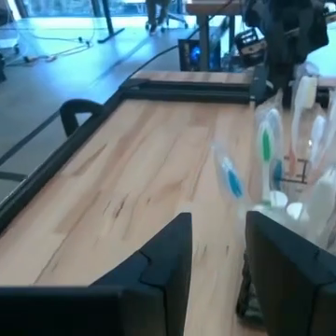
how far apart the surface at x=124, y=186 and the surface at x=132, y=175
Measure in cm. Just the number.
3.0
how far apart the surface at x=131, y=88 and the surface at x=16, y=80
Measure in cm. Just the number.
322.2
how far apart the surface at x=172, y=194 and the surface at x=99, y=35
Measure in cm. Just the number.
456.7
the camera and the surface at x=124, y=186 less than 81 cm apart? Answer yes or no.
yes
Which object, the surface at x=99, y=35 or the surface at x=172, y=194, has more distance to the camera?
surface at x=99, y=35
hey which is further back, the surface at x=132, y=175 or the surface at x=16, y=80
surface at x=16, y=80
